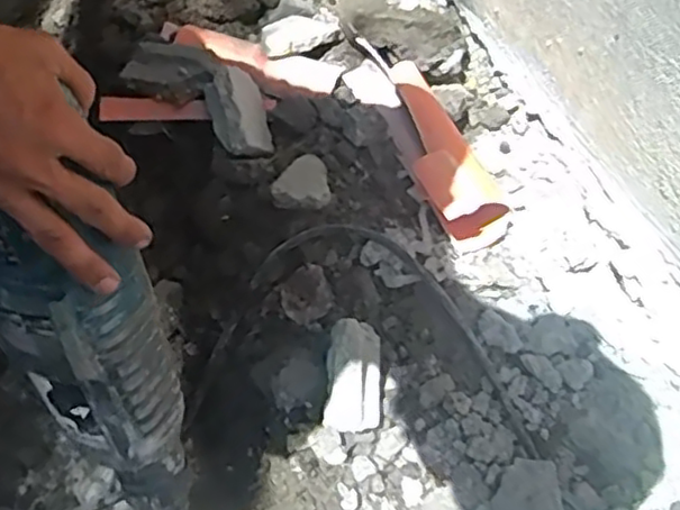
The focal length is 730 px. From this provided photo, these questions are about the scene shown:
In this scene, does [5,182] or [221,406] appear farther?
[221,406]

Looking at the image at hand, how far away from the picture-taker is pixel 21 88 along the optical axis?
0.342 metres

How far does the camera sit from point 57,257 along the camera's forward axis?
38.0cm

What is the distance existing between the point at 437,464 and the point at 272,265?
237mm

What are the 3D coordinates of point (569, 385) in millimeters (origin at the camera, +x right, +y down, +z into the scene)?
(184, 105, 590)

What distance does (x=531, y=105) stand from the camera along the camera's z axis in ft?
2.367

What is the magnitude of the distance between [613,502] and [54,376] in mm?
411

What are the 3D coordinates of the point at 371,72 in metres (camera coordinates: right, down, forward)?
(0.033, -0.194, 0.776)

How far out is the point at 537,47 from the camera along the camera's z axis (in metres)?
0.674

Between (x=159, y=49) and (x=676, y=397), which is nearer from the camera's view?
(x=676, y=397)

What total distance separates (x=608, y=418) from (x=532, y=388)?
61 millimetres

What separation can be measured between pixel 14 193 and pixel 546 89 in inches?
19.74

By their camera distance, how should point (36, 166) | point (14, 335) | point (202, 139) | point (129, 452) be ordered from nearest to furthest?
point (36, 166) → point (14, 335) → point (129, 452) → point (202, 139)

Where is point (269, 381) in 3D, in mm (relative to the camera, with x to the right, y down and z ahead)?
(-61, 108, 622)

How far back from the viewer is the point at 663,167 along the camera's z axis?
0.567 m

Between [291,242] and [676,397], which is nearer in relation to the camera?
[676,397]

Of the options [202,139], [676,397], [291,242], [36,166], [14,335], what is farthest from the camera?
[202,139]

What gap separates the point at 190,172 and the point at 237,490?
31.9 centimetres

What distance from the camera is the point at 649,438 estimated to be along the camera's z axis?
0.563 metres

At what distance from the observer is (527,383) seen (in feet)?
1.963

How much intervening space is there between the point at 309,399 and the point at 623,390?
25.1 centimetres

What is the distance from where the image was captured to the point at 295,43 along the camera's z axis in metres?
0.777

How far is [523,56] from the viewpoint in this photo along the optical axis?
0.706 meters
